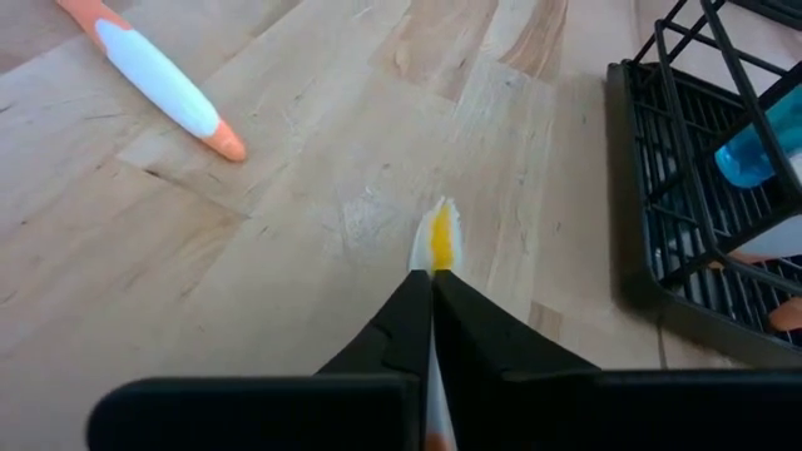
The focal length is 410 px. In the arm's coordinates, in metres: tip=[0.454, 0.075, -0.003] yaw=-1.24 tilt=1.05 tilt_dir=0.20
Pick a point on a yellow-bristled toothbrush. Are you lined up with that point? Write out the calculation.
Yellow-bristled toothbrush: at (437, 244)
Going straight down, the gripper lands at: (429, 304)
Offset right in the picture ≈ 0.004 m
Offset up in the picture ≈ 0.020 m
Picture right, in the arm's axes = (cos(yaw), sin(yaw)) = (cos(-1.24), sin(-1.24)) = (0.325, -0.946)
Picture up, in the arm's axes = (-sin(yaw), cos(yaw)) = (0.946, 0.325)
Move = offset right × picture right + offset up × picture up = 0.004 × (0.325, -0.946) + 0.020 × (0.946, 0.325) = (0.020, 0.003) m
Goal = tip + move = (0.454, 0.075) + (0.020, 0.003) = (0.474, 0.078) m
Length of the move = √(0.020² + 0.003²) = 0.02022 m
Lined up (within 0.02 m)? 0.02022 ≥ 0.02, so no
